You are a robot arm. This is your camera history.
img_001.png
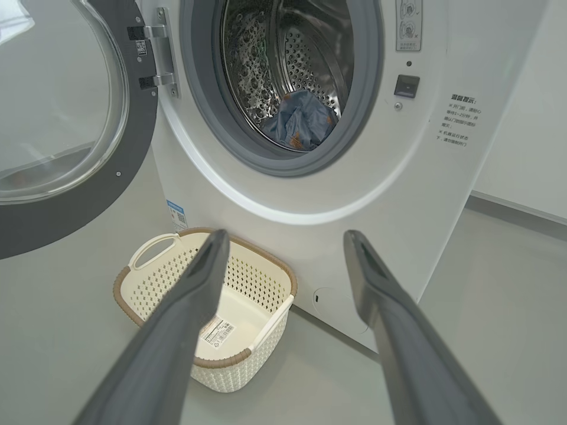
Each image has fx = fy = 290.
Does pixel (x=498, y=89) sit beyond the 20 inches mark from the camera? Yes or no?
No.
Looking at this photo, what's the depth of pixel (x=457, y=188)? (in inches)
13.0 inches.
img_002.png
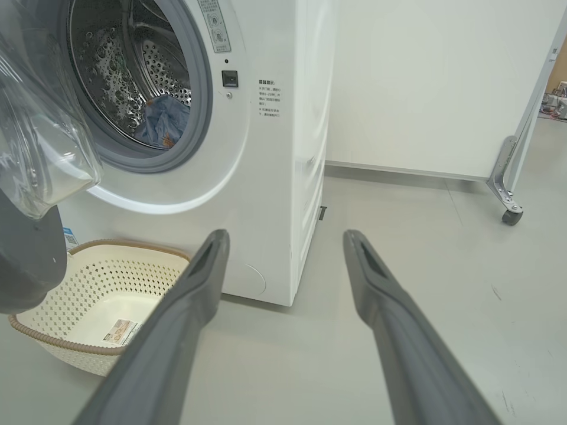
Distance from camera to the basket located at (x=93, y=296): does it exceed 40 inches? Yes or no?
No.
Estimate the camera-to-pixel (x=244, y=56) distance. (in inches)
15.7 inches.
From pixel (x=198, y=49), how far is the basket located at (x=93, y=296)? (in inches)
22.6 inches.
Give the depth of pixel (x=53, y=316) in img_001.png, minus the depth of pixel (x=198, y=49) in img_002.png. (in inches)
7.0 inches.
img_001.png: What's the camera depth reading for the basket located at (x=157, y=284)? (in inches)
23.3 inches.
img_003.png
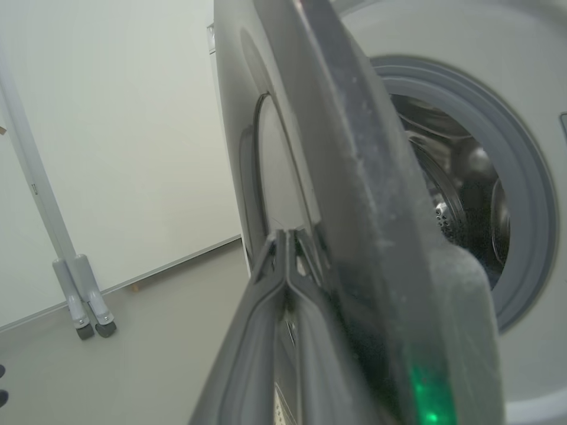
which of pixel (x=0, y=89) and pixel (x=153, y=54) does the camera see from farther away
Pixel (x=153, y=54).
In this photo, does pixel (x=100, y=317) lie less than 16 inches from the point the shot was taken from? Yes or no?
No.
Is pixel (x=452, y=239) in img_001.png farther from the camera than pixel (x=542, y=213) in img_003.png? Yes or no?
Yes.
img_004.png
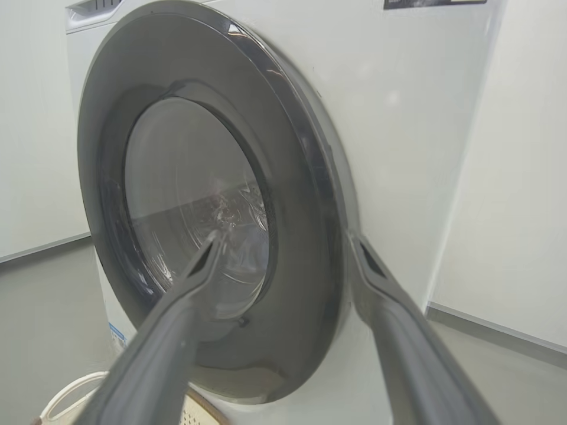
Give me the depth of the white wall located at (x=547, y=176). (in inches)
27.4 inches.
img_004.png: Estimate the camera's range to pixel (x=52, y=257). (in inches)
47.8 inches.
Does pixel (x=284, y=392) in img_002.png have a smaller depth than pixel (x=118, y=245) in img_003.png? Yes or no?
Yes.
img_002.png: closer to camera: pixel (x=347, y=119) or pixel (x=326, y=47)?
Pixel (x=326, y=47).
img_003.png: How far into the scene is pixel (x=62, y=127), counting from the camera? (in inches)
39.4 inches.
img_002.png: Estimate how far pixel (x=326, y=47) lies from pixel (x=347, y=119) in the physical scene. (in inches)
18.3 inches.
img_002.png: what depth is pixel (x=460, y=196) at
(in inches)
43.7 inches.
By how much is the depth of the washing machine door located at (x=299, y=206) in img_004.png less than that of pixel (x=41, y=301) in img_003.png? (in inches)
29.9 inches.
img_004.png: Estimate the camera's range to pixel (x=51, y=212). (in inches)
44.9 inches.
